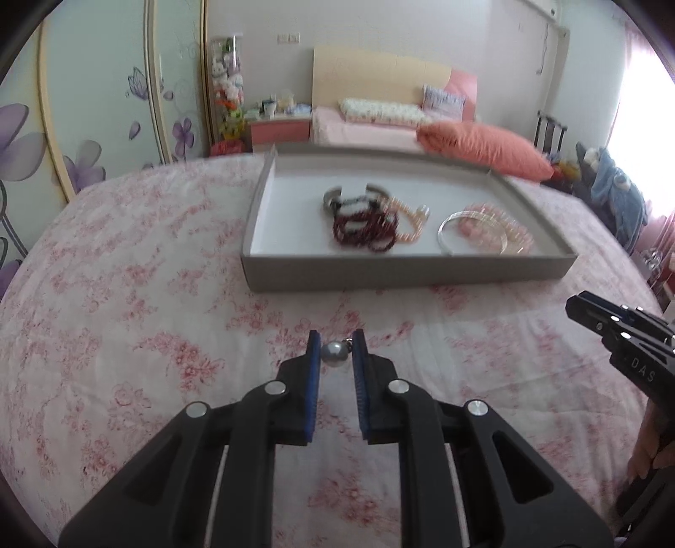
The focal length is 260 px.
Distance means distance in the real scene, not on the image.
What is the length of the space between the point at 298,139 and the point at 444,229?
5.802 ft

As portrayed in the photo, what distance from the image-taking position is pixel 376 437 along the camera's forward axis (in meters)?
0.062

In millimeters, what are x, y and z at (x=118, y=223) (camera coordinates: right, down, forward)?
(-261, -62, 224)

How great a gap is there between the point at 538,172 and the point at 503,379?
1441 mm

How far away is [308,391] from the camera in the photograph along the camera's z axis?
0.246 ft

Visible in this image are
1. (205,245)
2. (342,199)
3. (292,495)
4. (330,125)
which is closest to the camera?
(292,495)

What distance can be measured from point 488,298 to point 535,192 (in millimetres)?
372

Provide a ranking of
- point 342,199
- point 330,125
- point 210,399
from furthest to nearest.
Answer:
point 330,125
point 342,199
point 210,399

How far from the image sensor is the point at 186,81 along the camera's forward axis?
1160mm

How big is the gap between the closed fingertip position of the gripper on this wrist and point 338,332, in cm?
2.7

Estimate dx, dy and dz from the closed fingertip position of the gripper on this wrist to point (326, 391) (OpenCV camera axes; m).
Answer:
(-0.005, 0.029, 0.000)

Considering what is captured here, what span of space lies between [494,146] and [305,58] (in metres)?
1.551

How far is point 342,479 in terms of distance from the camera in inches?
3.84

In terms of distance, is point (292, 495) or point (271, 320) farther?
point (271, 320)

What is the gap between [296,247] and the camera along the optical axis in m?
0.207

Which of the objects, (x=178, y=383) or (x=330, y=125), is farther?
(x=330, y=125)

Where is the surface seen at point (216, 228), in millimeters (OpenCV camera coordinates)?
(-113, -44, 221)

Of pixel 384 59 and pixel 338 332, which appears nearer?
pixel 338 332

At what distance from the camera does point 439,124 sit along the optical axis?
3.724 ft

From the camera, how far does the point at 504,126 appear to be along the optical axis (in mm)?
1976

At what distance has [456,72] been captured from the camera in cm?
156.2

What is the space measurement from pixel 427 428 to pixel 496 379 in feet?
0.384

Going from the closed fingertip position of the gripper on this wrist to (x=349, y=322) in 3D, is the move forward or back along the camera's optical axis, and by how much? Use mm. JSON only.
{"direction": "forward", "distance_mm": 32}

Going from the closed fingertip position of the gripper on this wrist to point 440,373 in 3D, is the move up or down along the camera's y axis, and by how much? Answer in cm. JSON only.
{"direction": "down", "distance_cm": 2.5}

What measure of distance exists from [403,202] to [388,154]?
90 millimetres

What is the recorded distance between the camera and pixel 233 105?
1.542 metres

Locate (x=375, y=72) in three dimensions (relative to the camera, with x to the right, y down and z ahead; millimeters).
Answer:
(307, -1602, 1568)
